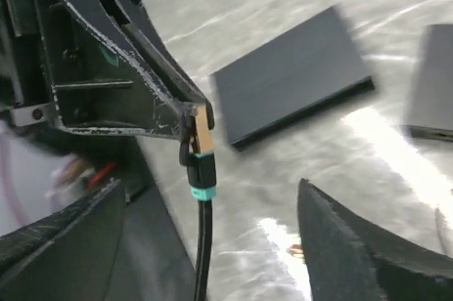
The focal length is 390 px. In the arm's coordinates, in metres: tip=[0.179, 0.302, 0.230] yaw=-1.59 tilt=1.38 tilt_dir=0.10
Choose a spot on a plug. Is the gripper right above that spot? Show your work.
Plug: pixel (202, 141)
Going straight down, the gripper lands at: (356, 271)
Error right in the picture ≈ -0.005 m
Error up in the picture ≈ 0.023 m
Picture right, in the arm's axes = (cos(yaw), sin(yaw)) = (cos(-1.59), sin(-1.59)) = (-0.019, -1.000)
Picture up, in the arm's axes = (-sin(yaw), cos(yaw)) = (1.000, -0.019)
Move = error right · picture right + error up · picture up = -0.005 · (-0.019, -1.000) + 0.023 · (1.000, -0.019) = (0.023, 0.005) m
New position = tip + move = (0.179, 0.302) + (0.023, 0.005) = (0.202, 0.307) m
Distance to move = √(0.023² + 0.005²) = 0.024 m
Lined up (within 0.02 m)? 0.024 ≥ 0.02, so no
